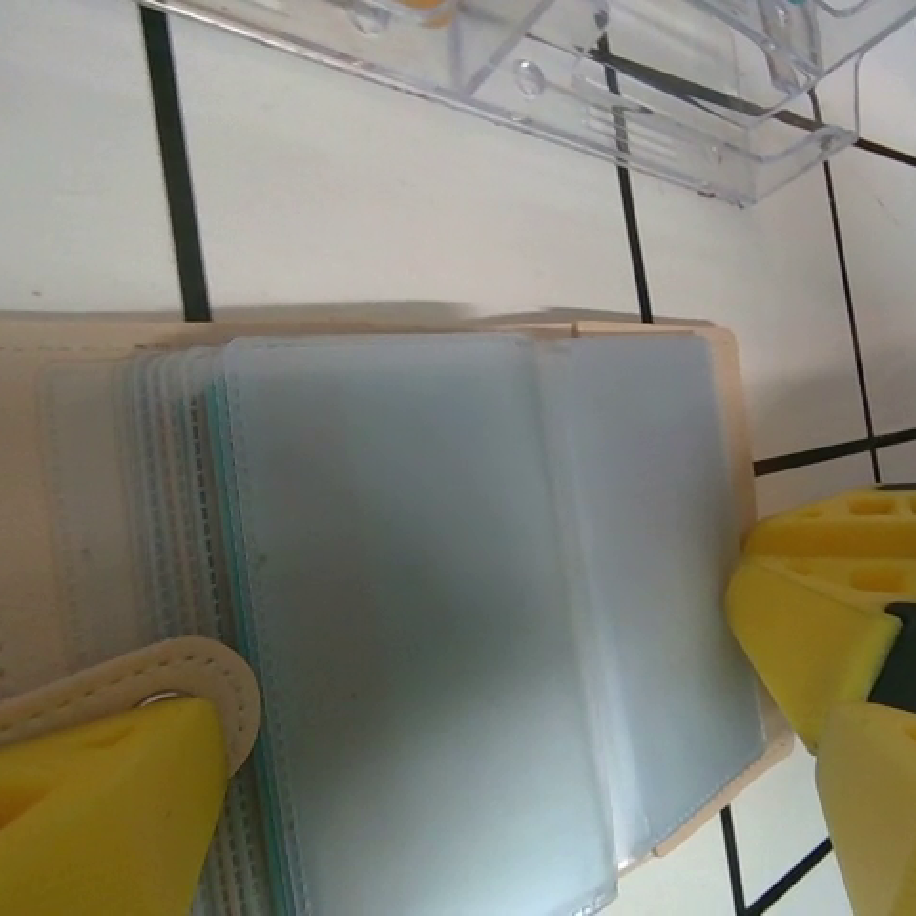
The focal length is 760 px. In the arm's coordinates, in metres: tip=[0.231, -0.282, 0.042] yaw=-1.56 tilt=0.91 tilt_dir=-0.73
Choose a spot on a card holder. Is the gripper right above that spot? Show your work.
Card holder: at (401, 611)
Where the gripper would land: (424, 715)
Error right in the image ~ -0.004 m
Error up in the image ~ 0.015 m
Image right, in the arm's axes = (cos(yaw), sin(yaw)) = (cos(-1.56), sin(-1.56)) = (0.011, -1.000)
Image up, in the arm's axes = (-sin(yaw), cos(yaw)) = (1.000, 0.011)
Move = error right * image right + error up * image up = -0.004 * (0.011, -1.000) + 0.015 * (1.000, 0.011) = (0.015, 0.004) m
New position = tip + move = (0.231, -0.282) + (0.015, 0.004) = (0.246, -0.278) m
Length of the move = sqrt(0.015**2 + 0.004**2) = 0.016 m
Lined up (within 0.02 m)? 0.016 < 0.02, so yes
